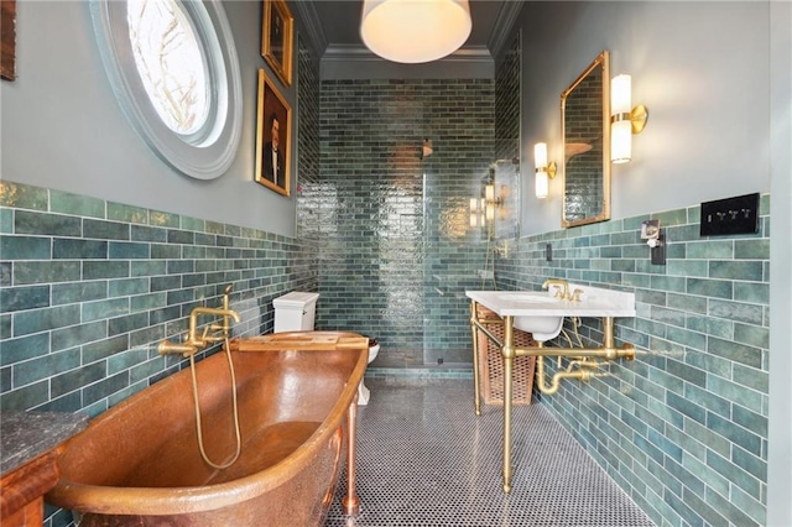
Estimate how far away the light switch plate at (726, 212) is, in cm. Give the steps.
Edge pixels: (700, 214), (758, 214)
Physical size ≈ 18.7 cm
Size in pixels = 758 − 700 = 58 px
Focal length ≈ 350 px
Depth = focal length × physical size / size in pixels = 350 × 18.7 / 58 = 112.8 cm
